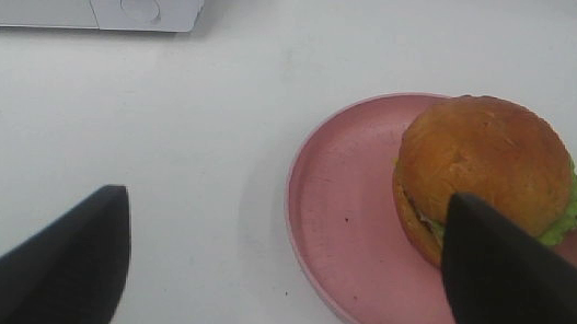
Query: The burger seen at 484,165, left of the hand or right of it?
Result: Hmm, right.
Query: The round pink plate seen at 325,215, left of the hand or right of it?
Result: Hmm, right.
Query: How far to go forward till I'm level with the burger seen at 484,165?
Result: About 7.1 in along the axis.
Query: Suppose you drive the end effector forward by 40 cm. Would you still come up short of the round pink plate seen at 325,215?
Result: No.
